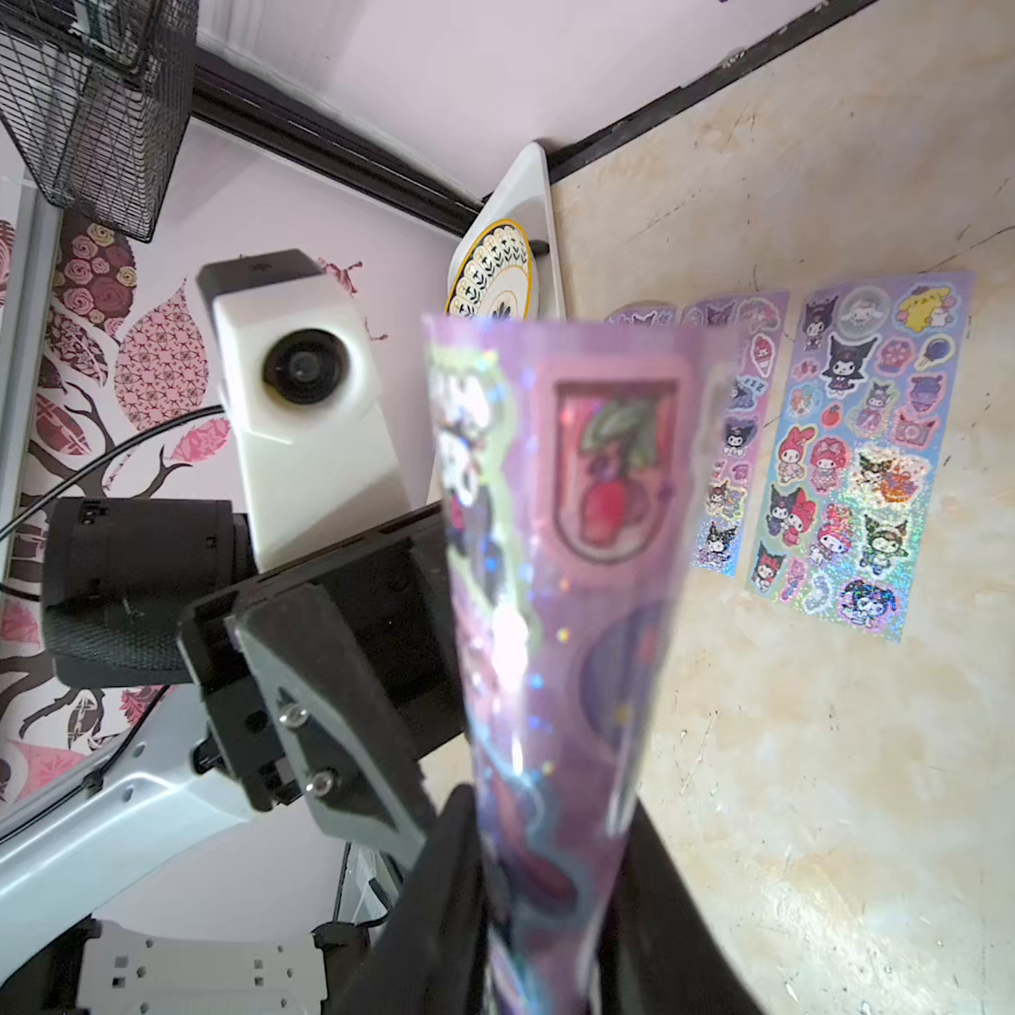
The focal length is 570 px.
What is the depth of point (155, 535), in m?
0.214
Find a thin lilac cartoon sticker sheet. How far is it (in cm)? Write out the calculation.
Location: (882, 332)
Opposite edges: (778, 426), (938, 458)
Size in pixels = sqrt((938 - 778)^2 + (458 - 426)^2) = 163 px
Physical size: about 8.4 cm
Depth = focal length * physical size / size in pixels = 570 * 8.4 / 163 = 29.4 cm
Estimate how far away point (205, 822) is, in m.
0.272
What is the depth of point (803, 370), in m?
0.334
